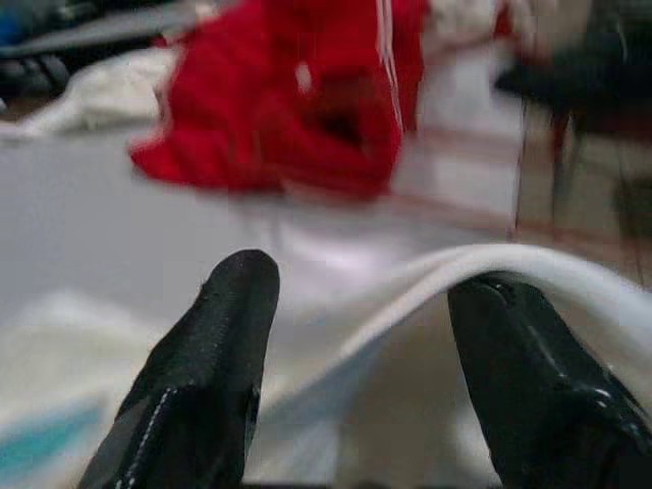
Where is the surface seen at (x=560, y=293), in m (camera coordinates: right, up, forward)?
(0.046, -0.009, 0.082)

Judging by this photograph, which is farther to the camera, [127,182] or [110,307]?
[127,182]

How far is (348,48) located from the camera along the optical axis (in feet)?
0.945

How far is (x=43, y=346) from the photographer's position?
243 millimetres

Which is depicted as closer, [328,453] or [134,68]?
[328,453]

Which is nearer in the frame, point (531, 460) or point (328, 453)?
point (531, 460)

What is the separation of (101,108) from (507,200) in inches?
18.77

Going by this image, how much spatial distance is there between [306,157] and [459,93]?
0.185 meters

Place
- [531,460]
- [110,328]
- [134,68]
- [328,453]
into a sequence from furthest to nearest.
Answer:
[134,68]
[110,328]
[328,453]
[531,460]

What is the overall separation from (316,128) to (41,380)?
0.736 ft

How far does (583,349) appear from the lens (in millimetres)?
63

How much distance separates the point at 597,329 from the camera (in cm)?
8.2

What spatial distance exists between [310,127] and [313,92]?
0.026 metres

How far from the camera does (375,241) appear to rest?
0.252 m

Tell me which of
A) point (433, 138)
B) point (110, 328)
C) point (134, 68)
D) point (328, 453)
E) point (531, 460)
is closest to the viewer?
point (531, 460)

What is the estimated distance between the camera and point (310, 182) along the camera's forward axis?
0.289m

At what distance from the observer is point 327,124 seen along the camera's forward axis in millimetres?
301

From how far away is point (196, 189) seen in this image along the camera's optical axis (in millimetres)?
342

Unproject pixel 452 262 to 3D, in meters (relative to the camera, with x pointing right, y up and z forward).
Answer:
(0.027, -0.003, 0.089)

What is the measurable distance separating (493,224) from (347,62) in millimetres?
148

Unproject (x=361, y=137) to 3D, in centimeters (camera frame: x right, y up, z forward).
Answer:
(2.4, 8.1, 29.7)

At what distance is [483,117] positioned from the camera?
33.5cm

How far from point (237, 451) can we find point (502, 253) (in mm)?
62
